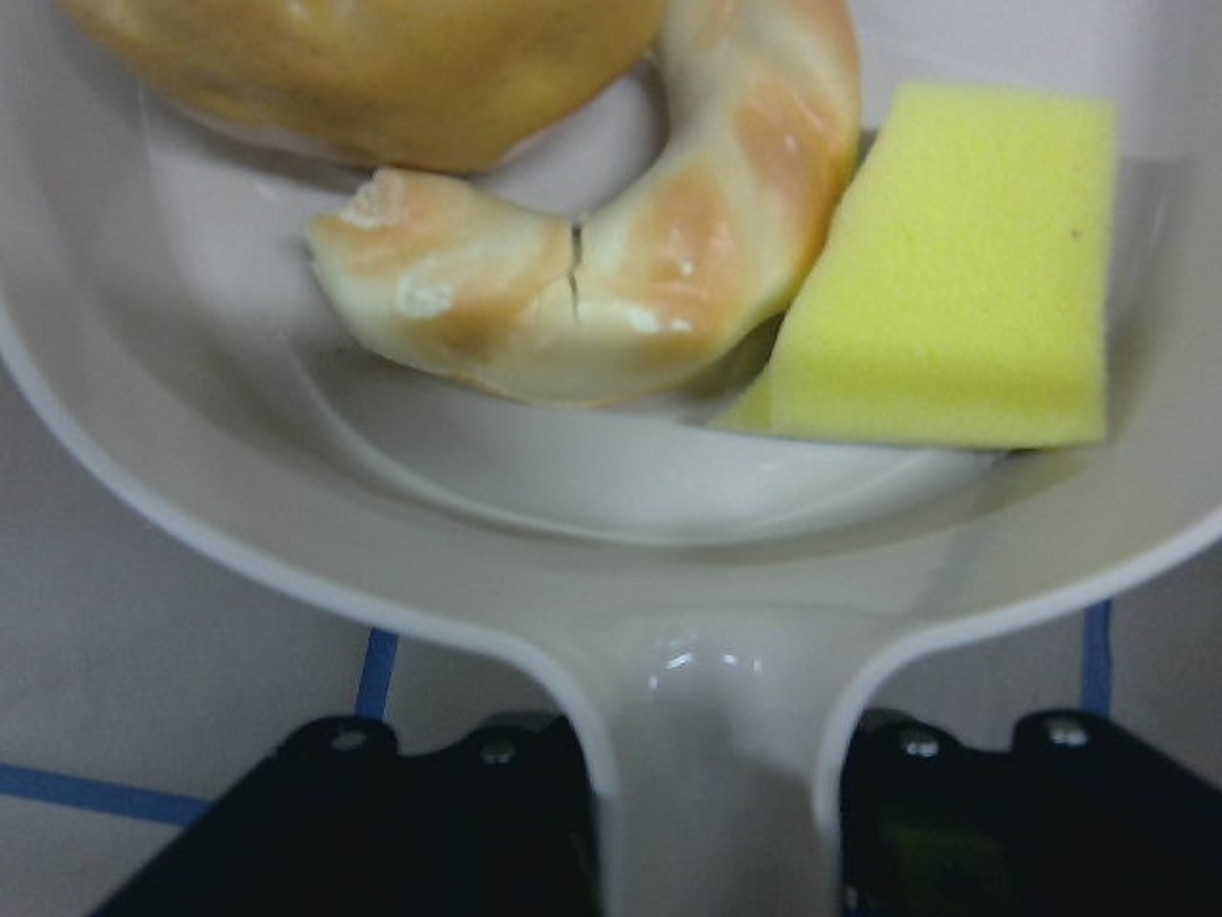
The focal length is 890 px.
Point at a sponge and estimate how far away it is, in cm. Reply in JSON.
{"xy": [944, 325], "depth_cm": 14.3}
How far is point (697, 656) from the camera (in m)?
0.123
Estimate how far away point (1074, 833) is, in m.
0.091
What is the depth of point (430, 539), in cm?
15.1
